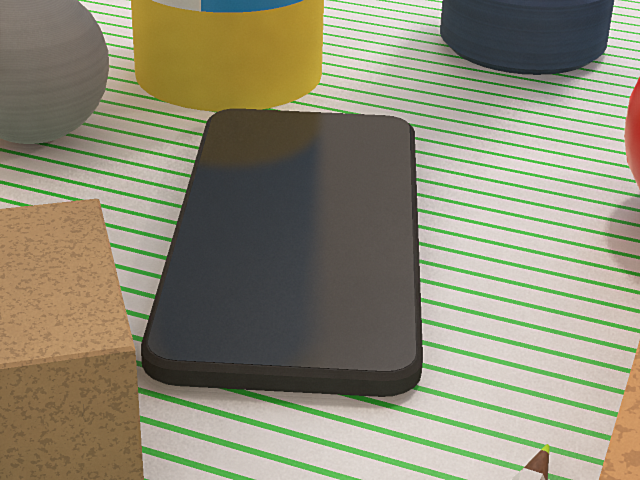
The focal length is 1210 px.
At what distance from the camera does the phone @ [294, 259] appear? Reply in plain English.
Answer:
About 36.0 centimeters from the camera.
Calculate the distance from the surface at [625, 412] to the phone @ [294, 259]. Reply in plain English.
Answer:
Best guess: 17.2 centimeters.
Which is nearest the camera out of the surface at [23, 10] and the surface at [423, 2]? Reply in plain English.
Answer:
The surface at [23, 10], it seems.
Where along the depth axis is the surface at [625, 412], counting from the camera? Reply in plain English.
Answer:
It's 19.9 centimeters away.
